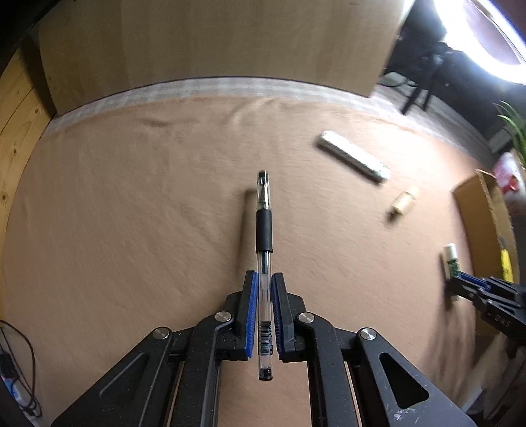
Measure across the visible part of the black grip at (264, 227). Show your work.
Actual span ≈ 3.1 cm
Endpoints: (264, 209), (264, 251)
Span in pixels = 251 - 209 = 42 px
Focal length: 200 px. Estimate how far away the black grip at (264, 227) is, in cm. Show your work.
Distance from the camera = focal length × actual span / span in pixels = 200 × 3.1 / 42 = 14.8 cm
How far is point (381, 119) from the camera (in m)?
0.252
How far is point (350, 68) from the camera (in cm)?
23.0
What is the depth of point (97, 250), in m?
0.136
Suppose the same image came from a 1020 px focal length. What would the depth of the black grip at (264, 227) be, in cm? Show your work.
Distance from the camera = focal length × actual span / span in pixels = 1020 × 3.1 / 42 = 75.3 cm
